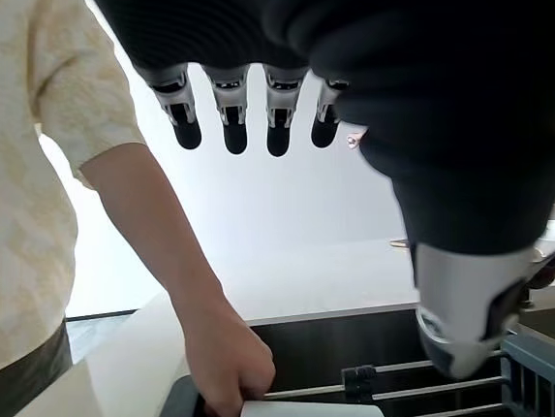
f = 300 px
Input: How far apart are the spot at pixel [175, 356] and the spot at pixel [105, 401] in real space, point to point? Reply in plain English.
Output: Measured in 3D, the distance from the spot at pixel [175, 356] to the spot at pixel [105, 401] is 0.090 metres.
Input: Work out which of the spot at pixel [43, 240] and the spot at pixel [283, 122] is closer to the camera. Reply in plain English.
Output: Comparing the spot at pixel [43, 240] and the spot at pixel [283, 122], the smaller distance from the camera belongs to the spot at pixel [283, 122].
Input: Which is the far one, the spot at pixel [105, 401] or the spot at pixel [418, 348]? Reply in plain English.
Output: Comparing the spot at pixel [105, 401] with the spot at pixel [418, 348], the object at greater depth is the spot at pixel [418, 348].
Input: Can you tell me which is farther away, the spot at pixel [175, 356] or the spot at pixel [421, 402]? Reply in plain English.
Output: Of the two, the spot at pixel [175, 356] and the spot at pixel [421, 402], the farther is the spot at pixel [175, 356].
